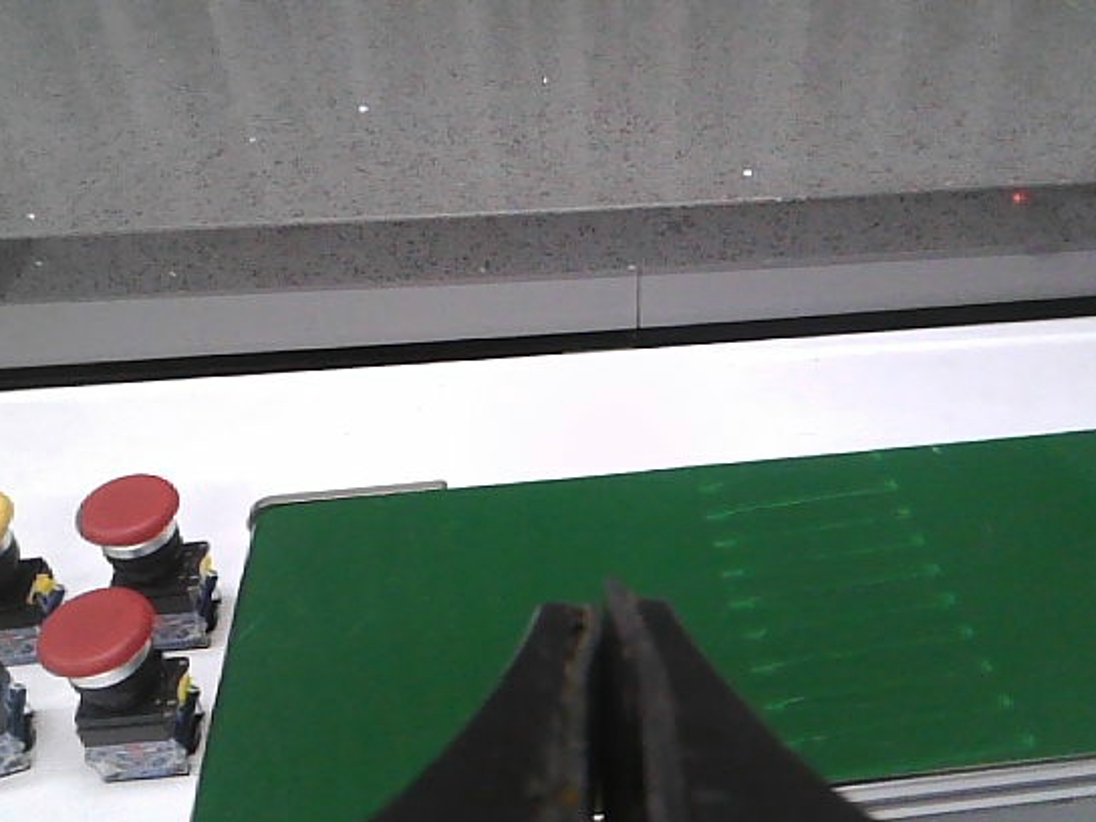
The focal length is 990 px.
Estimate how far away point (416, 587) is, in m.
0.365
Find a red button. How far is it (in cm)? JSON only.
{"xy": [125, 512], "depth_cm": 38.7}
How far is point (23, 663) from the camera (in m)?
0.423
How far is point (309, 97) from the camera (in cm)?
65.6
